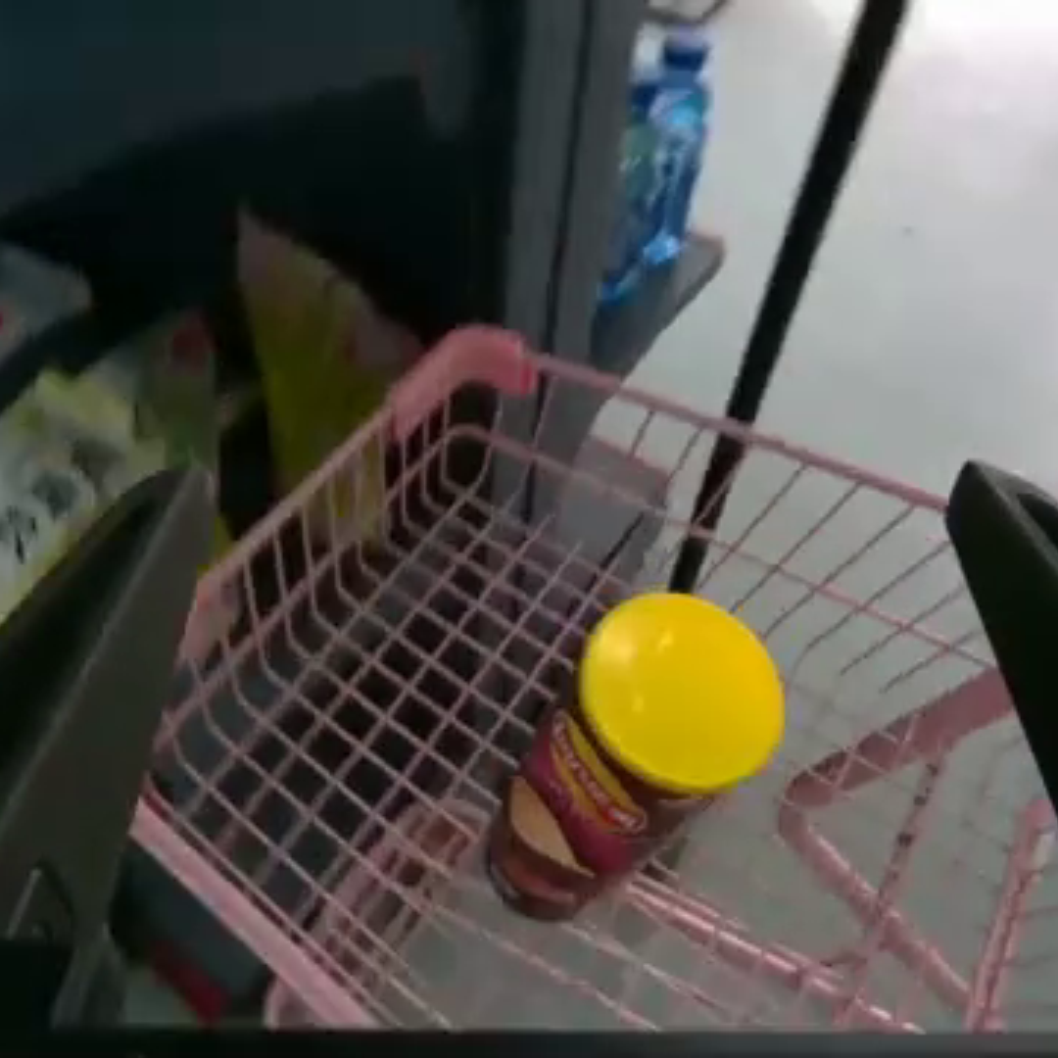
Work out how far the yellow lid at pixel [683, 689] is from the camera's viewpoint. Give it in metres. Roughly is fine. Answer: 0.33 metres
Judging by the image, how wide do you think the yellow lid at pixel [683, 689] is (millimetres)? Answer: 71 millimetres
